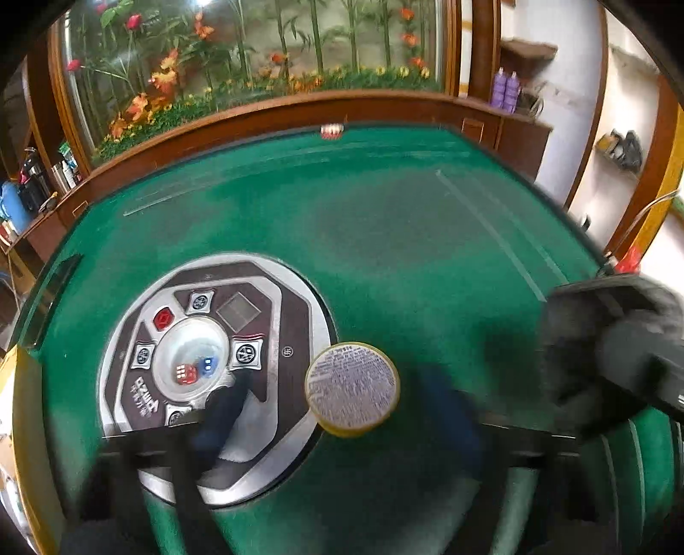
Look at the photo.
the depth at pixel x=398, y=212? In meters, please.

0.239 m

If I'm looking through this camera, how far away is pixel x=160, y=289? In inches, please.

7.6 in

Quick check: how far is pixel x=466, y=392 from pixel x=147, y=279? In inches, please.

10.9 in

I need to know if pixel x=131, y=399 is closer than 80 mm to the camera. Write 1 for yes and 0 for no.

0

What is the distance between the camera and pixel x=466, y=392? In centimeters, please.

13.2 cm

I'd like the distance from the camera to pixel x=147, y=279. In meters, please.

0.204 m

